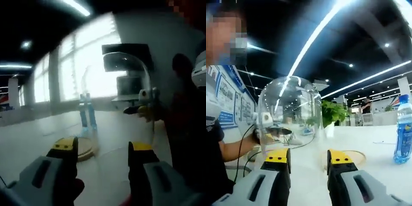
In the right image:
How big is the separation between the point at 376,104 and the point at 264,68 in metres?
6.064

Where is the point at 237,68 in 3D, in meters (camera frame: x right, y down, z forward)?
(-2.486, -1.243, 2.265)

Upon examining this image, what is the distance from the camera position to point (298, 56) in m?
2.334

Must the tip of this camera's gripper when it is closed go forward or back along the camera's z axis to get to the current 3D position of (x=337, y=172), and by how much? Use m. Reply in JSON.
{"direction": "back", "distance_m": 0.071}

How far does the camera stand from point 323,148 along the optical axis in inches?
17.91

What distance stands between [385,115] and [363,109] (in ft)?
8.248

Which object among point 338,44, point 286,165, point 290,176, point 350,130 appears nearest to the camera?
point 286,165

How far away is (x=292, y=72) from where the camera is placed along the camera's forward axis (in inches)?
125.61

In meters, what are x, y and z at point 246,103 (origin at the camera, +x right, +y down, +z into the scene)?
(-3.088, -0.010, 3.700)

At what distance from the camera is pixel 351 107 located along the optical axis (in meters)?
5.138

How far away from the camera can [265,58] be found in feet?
8.203

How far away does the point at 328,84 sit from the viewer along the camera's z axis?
419.4 centimetres

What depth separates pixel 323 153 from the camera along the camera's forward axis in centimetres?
38.9

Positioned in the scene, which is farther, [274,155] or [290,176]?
[290,176]

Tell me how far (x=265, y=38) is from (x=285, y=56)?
0.897 meters

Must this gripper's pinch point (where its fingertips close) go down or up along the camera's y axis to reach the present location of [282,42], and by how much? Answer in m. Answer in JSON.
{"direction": "up", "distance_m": 1.718}

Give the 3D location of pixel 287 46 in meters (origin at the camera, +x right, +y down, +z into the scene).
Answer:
(-0.616, -1.604, 2.190)

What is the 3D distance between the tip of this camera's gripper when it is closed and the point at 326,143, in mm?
485

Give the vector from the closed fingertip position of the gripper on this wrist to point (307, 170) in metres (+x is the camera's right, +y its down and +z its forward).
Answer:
(-0.015, 0.161, 0.110)

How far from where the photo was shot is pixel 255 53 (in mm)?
2199

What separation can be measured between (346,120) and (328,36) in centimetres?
353.4

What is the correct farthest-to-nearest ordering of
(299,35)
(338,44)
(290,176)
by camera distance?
(338,44), (299,35), (290,176)

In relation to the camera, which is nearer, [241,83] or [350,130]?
[350,130]

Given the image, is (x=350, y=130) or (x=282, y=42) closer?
(x=350, y=130)

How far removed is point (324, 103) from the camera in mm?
732

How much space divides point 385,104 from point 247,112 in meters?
7.589

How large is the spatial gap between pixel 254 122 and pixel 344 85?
462.6 cm
